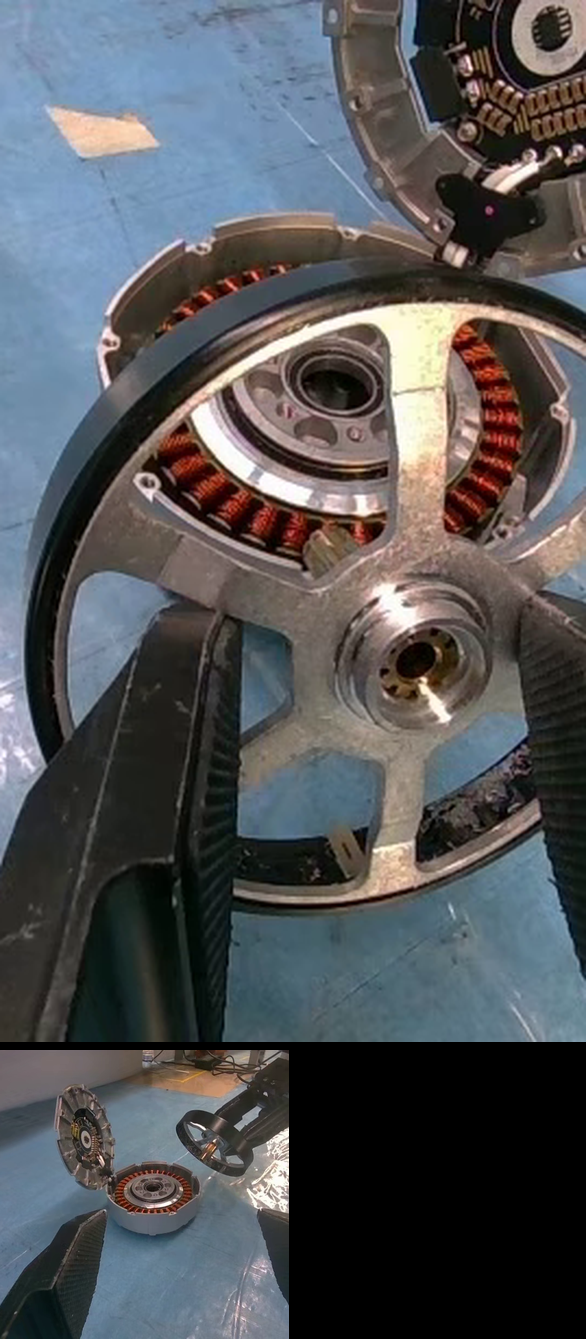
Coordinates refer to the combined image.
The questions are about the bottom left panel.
At what distance from the camera does the spot at pixel (33, 1218) appear? (Unit: inches)
around 9.9 inches
I need the actual distance from the spot at pixel (230, 1104) to the spot at pixel (151, 1155), not the on-screen one. (Unit: inches)
around 5.3 inches
Depth of the rotor at (214, 1142) from the viewer? (Unit: inches)
around 9.2 inches
